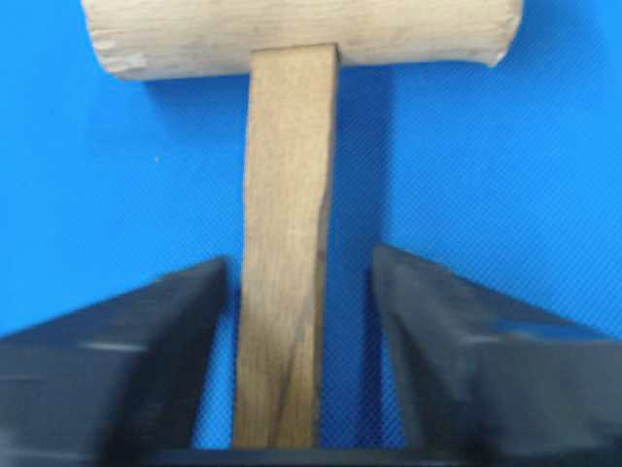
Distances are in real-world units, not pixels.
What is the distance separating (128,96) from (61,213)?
0.036 m

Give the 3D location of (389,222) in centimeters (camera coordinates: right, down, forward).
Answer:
(1.8, -0.4, 14.6)

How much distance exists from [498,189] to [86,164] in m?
0.104

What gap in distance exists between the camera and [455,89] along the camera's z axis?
152mm

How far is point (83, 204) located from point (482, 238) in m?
0.099

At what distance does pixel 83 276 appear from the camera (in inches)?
6.04

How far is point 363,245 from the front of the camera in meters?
0.144

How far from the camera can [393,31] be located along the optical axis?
0.149 m

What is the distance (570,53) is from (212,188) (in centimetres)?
9.0

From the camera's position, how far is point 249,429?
0.446ft

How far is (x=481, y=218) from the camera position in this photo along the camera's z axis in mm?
142

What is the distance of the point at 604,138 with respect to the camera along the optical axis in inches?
5.49

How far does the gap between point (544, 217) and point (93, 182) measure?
0.363 feet

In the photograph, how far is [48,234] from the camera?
16.0cm

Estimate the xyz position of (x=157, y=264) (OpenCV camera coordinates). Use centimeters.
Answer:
(-3.6, 0.6, 15.0)

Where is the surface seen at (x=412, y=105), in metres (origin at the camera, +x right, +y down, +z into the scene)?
(0.025, -0.033, 0.154)

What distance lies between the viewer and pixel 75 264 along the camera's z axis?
0.510 ft
